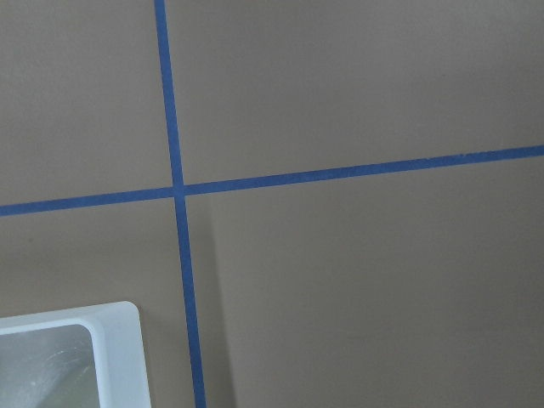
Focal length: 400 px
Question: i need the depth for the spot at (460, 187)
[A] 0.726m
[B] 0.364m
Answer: [B]

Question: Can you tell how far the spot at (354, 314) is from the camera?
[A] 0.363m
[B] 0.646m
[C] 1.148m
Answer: [A]

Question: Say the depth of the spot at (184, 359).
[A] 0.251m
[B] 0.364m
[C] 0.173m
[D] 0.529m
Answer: [B]

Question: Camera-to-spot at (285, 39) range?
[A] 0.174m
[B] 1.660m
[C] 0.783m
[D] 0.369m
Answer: [D]

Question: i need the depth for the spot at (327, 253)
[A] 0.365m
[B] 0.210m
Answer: [A]

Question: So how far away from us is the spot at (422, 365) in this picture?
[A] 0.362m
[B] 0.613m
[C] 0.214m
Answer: [A]

